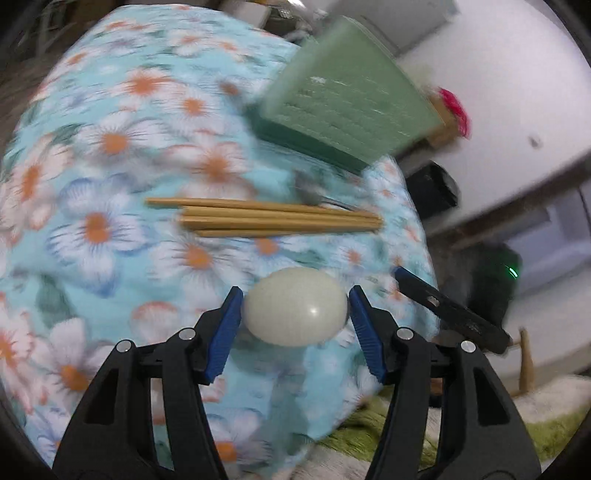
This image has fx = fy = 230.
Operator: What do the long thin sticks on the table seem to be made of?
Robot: They seem to be made of wood or bamboo.
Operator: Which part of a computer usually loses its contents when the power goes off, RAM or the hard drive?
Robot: RAM
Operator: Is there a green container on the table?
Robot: Yes, there is.
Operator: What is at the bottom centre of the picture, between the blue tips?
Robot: It is a smooth, off-white, oval object.
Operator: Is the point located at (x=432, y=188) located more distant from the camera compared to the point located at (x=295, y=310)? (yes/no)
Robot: yes
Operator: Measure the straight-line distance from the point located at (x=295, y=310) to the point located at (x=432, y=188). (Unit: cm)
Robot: 143.3
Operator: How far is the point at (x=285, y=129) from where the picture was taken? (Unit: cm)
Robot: 20.8
